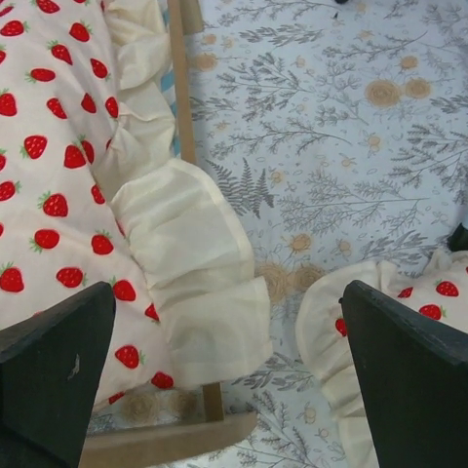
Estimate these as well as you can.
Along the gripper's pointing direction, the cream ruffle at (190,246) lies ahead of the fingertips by 10.8 centimetres.
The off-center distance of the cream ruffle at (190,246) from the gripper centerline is 2.8 centimetres left.
